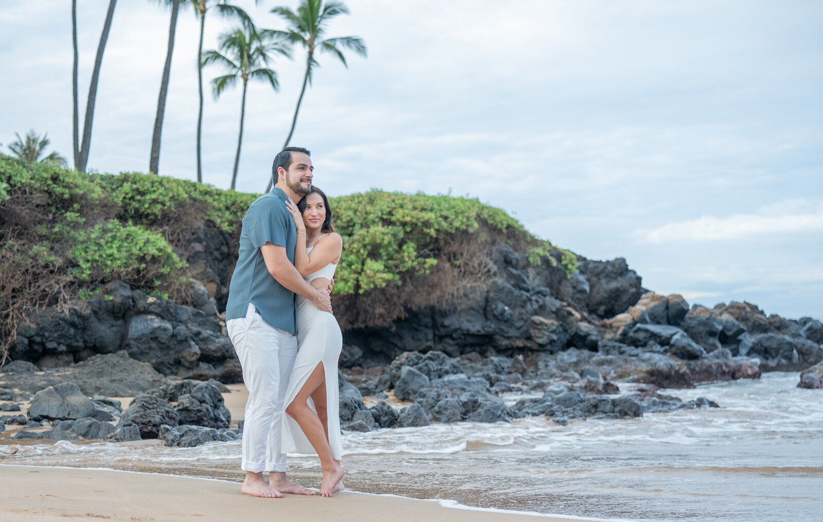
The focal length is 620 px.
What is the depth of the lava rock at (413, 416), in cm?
718.0
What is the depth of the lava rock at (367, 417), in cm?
700.0
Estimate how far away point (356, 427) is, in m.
6.73
